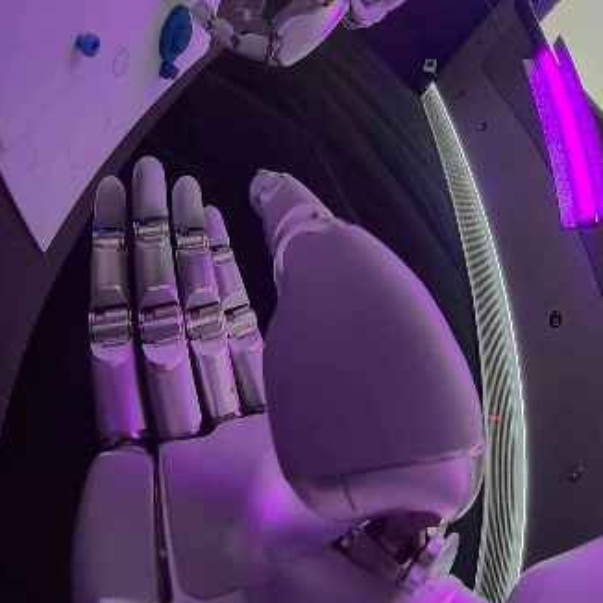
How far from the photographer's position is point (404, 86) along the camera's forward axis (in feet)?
8.138

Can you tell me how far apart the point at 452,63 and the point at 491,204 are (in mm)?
1870

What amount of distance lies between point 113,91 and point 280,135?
0.745 meters

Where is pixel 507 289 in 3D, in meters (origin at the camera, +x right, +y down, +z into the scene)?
(1.457, -0.024, 1.416)

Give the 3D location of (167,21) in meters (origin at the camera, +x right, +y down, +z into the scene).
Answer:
(-0.152, -0.254, 0.182)

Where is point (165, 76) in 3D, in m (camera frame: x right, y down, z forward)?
(-0.179, -0.235, 0.240)

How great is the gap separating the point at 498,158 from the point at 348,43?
156.8 centimetres

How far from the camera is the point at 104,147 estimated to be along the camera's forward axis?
19.9 cm

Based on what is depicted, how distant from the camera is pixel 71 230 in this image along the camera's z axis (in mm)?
206

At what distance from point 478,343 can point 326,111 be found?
5.128 ft

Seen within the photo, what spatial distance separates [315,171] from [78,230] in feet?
2.702

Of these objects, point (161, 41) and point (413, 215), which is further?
point (413, 215)

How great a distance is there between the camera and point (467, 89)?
1971 mm

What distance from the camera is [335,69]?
133.9 cm

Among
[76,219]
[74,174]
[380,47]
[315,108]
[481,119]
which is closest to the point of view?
[74,174]

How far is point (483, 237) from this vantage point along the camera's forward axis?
5.505 feet

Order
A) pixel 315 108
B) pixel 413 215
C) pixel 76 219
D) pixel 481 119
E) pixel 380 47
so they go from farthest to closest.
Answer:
pixel 380 47
pixel 481 119
pixel 413 215
pixel 315 108
pixel 76 219

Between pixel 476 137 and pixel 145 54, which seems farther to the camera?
pixel 476 137

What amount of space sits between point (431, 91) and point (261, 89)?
295.7 centimetres

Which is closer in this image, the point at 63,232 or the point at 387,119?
the point at 63,232

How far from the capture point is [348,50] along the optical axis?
1651 millimetres

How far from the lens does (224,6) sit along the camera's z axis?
0.305 m

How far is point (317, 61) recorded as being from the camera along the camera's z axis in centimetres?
121.9
